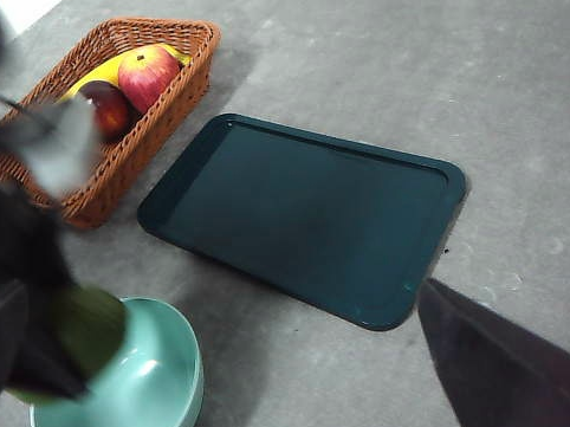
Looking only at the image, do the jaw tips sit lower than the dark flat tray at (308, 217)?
yes
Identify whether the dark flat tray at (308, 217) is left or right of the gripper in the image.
right
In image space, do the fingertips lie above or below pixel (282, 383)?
above
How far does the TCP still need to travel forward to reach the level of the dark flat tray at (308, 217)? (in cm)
about 31.3cm
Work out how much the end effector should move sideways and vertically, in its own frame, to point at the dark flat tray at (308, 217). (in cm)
7.4cm to the right, 13.5cm down
